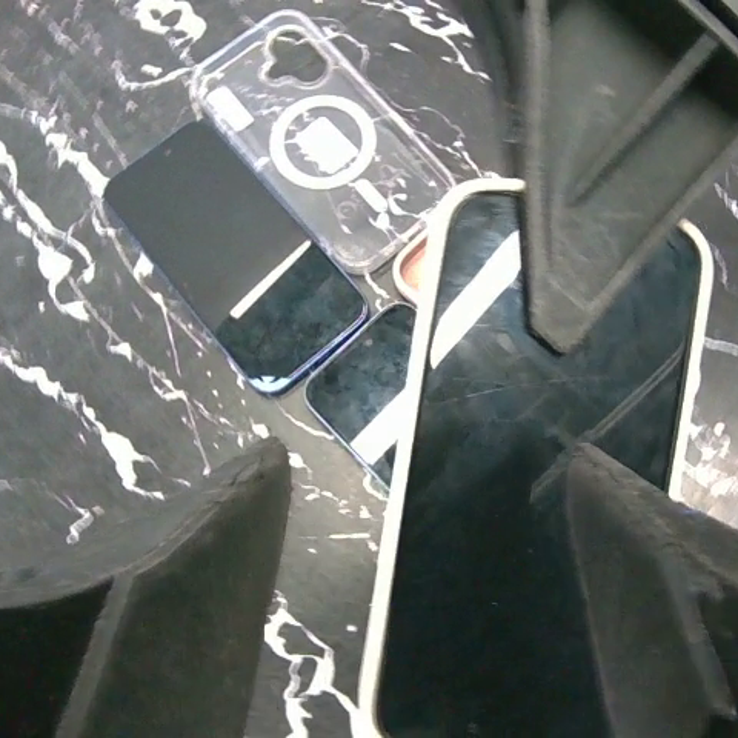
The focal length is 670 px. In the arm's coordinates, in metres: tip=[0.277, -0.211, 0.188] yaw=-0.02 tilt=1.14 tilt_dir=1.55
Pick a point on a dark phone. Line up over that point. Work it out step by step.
Dark phone: pixel (355, 385)
Going straight down, the gripper lands at: (426, 507)
Gap right in the picture: about -0.034 m
Gap up in the picture: about 0.056 m
Picture right, in the arm's axes = (cos(yaw), sin(yaw)) = (cos(-0.02), sin(-0.02)) = (1.000, -0.020)
Picture up, in the arm's axes = (-sin(yaw), cos(yaw)) = (0.020, 1.000)
Move = gap right * picture right + gap up * picture up = -0.034 * (1.000, -0.020) + 0.056 * (0.020, 1.000) = (-0.033, 0.057) m
Target = tip + move = (0.277, -0.211) + (-0.033, 0.057) = (0.244, -0.154) m
Distance to move = sqrt((-0.033)^2 + 0.057^2) = 0.066 m
Lined up to begin with (within 0.02 m)? 0.066 >= 0.02, so no
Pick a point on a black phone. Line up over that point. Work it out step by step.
Black phone: pixel (269, 295)
Going straight down, the gripper lands at: (426, 507)
Gap right in the picture: about -0.078 m
Gap up in the picture: about 0.102 m
Picture right, in the arm's axes = (cos(yaw), sin(yaw)) = (cos(-0.02), sin(-0.02)) = (1.000, -0.020)
Picture up, in the arm's axes = (-sin(yaw), cos(yaw)) = (0.020, 1.000)
Move = gap right * picture right + gap up * picture up = -0.078 * (1.000, -0.020) + 0.102 * (0.020, 1.000) = (-0.076, 0.104) m
Target = tip + move = (0.277, -0.211) + (-0.076, 0.104) = (0.201, -0.107) m
Distance to move = sqrt((-0.076)^2 + 0.104^2) = 0.129 m
Lined up to begin with (within 0.02 m)? 0.129 >= 0.02, so no
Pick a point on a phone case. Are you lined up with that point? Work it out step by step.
Phone case: pixel (325, 139)
Going straight down, the gripper lands at: (426, 507)
Gap right in the picture: about -0.056 m
Gap up in the picture: about 0.194 m
Picture right, in the arm's axes = (cos(yaw), sin(yaw)) = (cos(-0.02), sin(-0.02)) = (1.000, -0.020)
Picture up, in the arm's axes = (-sin(yaw), cos(yaw)) = (0.020, 1.000)
Move = gap right * picture right + gap up * picture up = -0.056 * (1.000, -0.020) + 0.194 * (0.020, 1.000) = (-0.052, 0.195) m
Target = tip + move = (0.277, -0.211) + (-0.052, 0.195) = (0.225, -0.016) m
Distance to move = sqrt((-0.052)^2 + 0.195^2) = 0.202 m
Lined up (within 0.02 m)? 0.202 >= 0.02, so no
